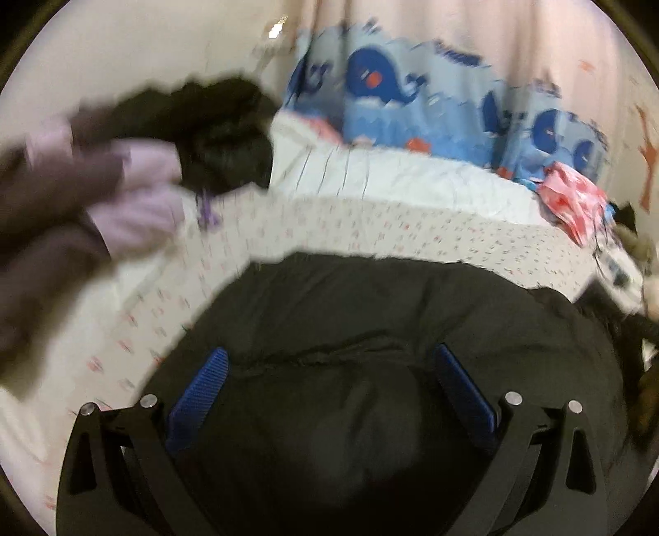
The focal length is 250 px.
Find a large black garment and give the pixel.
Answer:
(371, 313)

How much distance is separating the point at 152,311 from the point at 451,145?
1.004 meters

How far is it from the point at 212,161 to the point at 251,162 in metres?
0.088

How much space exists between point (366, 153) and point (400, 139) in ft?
0.673

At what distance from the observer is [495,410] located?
63 millimetres

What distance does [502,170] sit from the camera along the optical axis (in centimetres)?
75.6

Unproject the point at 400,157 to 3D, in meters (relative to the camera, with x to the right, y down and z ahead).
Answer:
(0.225, -0.376, 0.716)

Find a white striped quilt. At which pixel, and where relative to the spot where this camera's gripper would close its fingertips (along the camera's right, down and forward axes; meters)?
(391,173), offset (0.165, -0.307, 0.487)

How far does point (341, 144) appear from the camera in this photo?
76.6 centimetres

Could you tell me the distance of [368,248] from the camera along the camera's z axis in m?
0.373

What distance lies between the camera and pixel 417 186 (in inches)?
23.10

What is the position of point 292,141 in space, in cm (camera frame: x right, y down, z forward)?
(-10.2, -37.4, 62.8)

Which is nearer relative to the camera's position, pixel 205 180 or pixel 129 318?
pixel 129 318

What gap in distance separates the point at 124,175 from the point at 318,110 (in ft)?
2.630

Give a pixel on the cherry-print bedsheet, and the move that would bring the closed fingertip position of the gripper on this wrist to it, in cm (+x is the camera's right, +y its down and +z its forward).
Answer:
(391,223), offset (11.4, -13.3, 31.6)

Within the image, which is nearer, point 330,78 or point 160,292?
point 160,292

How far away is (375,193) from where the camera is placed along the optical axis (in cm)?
55.6

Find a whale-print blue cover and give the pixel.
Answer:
[412,95]

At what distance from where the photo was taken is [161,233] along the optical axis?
26.6 centimetres

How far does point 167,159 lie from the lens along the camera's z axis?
0.847 ft

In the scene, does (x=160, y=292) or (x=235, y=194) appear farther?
(x=235, y=194)
